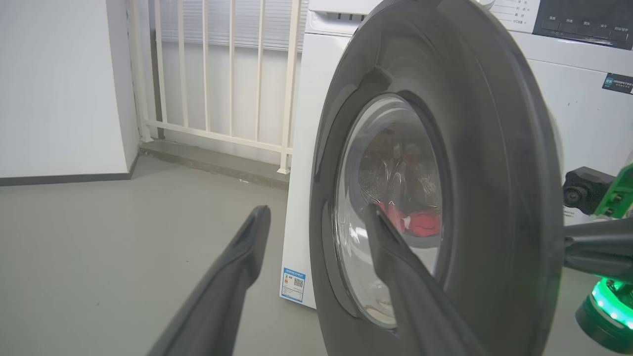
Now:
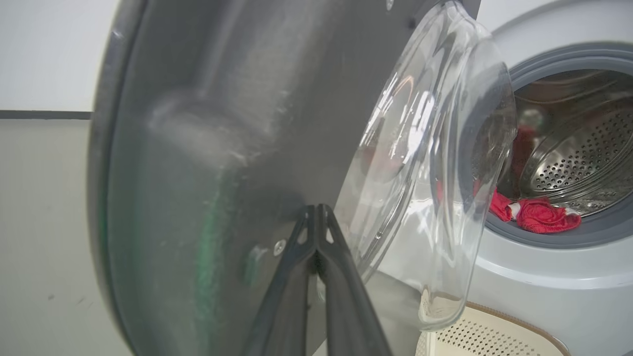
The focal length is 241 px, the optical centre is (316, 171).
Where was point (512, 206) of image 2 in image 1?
[405, 219]
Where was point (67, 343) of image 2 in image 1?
out of view
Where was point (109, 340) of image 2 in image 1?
out of view
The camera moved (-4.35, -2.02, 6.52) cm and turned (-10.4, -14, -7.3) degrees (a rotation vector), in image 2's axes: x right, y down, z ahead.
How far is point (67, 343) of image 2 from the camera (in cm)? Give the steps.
Match in image 1: out of view, so can't triangulate
Depth by eye ≈ 45.7 cm
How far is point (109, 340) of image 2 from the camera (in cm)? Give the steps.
Match in image 1: out of view, so can't triangulate
Depth by eye ≈ 47.4 cm
